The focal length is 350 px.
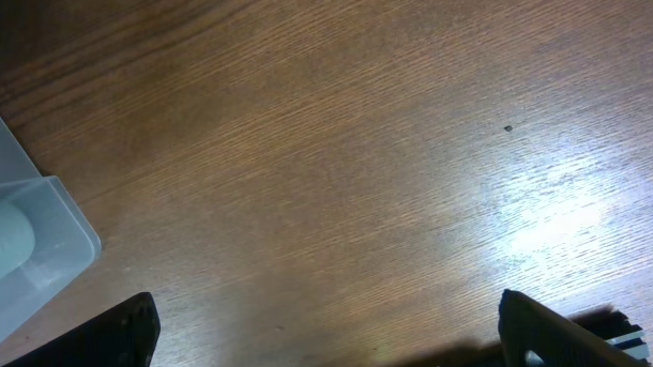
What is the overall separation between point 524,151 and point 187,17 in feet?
0.821

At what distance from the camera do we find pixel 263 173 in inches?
10.17

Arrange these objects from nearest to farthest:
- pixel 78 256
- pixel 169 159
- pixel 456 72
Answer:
pixel 456 72 < pixel 169 159 < pixel 78 256

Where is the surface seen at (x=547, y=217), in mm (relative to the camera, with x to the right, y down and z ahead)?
(164, 25, 259)

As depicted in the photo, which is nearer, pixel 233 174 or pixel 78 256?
pixel 233 174

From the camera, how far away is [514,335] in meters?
0.084

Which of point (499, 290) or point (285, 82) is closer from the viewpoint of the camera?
point (285, 82)

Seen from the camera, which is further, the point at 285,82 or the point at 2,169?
the point at 2,169

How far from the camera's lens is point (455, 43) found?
23.1cm

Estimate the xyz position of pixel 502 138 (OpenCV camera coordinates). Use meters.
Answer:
(0.124, -0.032, 0.245)

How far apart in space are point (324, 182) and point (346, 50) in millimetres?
93

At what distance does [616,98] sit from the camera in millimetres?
236

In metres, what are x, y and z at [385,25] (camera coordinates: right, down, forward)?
(0.039, -0.104, 0.229)

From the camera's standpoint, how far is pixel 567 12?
0.733 ft

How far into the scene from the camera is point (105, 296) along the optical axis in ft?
0.957

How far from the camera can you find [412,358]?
296 millimetres

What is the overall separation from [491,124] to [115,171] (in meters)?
0.280

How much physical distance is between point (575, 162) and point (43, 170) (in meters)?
0.398

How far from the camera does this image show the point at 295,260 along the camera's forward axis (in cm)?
27.6

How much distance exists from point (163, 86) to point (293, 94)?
9.4 centimetres

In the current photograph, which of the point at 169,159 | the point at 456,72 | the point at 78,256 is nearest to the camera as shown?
the point at 456,72

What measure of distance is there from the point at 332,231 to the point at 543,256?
163 mm

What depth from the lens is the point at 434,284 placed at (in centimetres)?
27.7
